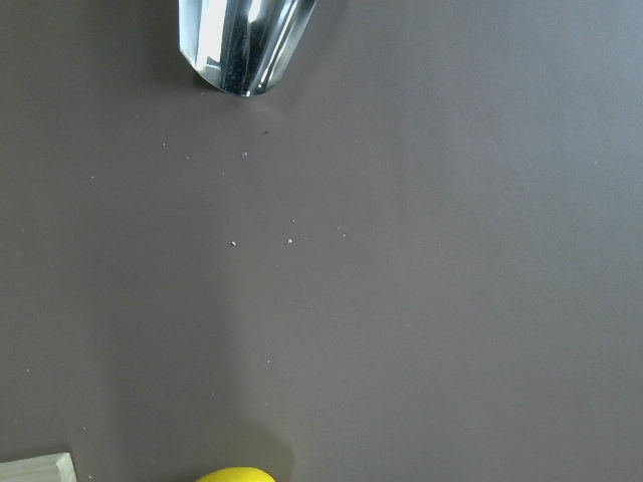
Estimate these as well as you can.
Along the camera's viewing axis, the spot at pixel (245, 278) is 0.333 m out.
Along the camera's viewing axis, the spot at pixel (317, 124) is 0.326 m out.
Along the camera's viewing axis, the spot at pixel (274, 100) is 0.325 m out.
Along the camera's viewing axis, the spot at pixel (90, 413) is 0.337 m out.
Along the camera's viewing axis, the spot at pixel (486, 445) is 0.344 m out.
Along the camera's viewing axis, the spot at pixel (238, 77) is 0.314 m out.
